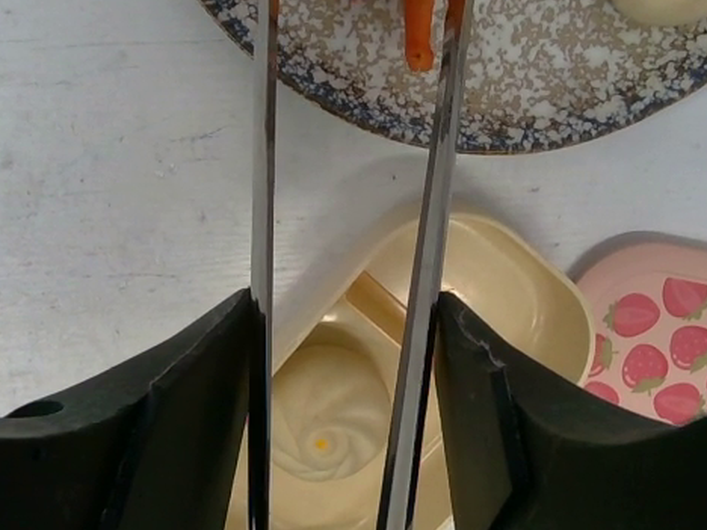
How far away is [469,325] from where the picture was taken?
0.12m

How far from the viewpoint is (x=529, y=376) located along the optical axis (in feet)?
0.30

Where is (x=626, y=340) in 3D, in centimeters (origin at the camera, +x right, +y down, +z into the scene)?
(12.4, 3.4, 26.7)

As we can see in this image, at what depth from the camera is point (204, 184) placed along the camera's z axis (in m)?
0.25

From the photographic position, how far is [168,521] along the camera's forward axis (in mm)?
86

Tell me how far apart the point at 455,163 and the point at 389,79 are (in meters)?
0.05

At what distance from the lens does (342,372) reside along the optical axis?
9.54 inches

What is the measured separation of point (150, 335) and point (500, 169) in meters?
0.17

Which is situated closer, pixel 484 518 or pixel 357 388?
pixel 484 518

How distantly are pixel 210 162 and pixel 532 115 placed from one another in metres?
0.13

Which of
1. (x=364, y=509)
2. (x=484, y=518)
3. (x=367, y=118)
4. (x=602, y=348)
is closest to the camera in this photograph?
(x=484, y=518)

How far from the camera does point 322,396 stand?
23.8 cm

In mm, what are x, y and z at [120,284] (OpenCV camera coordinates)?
(-101, 8, 258)

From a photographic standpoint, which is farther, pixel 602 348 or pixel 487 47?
pixel 602 348

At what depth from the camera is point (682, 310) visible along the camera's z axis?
26.3 cm

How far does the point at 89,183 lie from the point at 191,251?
0.161ft

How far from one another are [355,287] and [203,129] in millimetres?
89

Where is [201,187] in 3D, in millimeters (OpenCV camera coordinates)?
(-63, -32, 247)

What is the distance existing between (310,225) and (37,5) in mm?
135

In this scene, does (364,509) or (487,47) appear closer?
(487,47)

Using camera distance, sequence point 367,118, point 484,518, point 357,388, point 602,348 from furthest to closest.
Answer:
point 602,348, point 357,388, point 367,118, point 484,518

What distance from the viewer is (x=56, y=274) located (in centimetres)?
25.5

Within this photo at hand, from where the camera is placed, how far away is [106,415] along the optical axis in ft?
0.23
